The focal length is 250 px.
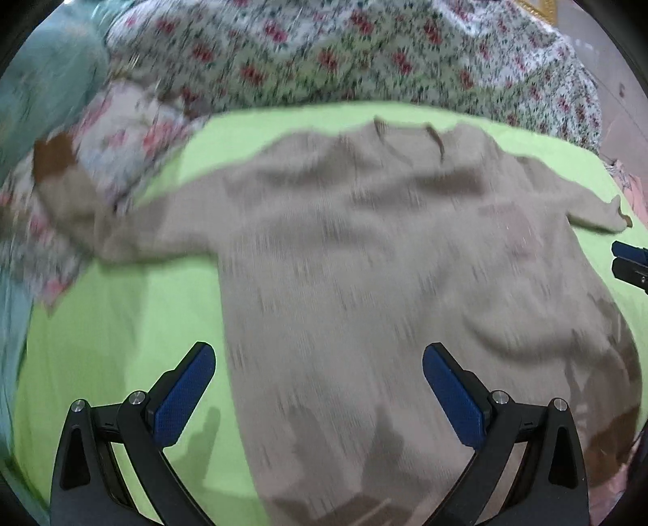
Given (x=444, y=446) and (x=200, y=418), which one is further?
(x=200, y=418)

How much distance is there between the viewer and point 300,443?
0.142 m

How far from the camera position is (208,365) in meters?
0.103

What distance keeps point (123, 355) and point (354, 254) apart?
0.252 m

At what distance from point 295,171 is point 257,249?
4.27 inches

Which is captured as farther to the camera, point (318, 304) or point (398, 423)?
point (318, 304)

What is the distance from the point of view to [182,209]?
285mm

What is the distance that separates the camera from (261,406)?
158 millimetres

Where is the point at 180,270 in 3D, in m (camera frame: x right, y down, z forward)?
(-0.149, 0.000, 0.237)

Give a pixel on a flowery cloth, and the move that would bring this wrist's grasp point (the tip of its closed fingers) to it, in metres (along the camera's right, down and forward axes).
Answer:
(133, 133), offset (-0.308, -0.263, 0.149)

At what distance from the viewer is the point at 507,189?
29.0 centimetres

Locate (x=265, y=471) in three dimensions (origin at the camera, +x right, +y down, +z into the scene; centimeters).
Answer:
(-3.8, 13.9, 12.9)

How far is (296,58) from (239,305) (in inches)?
16.22

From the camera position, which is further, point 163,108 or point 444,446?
point 163,108

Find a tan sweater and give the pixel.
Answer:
[364, 283]

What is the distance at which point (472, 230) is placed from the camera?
24.2 centimetres

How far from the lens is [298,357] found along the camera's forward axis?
17.9cm

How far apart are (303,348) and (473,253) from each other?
19.4 cm

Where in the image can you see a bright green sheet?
(121, 323)

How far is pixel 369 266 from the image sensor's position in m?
0.220
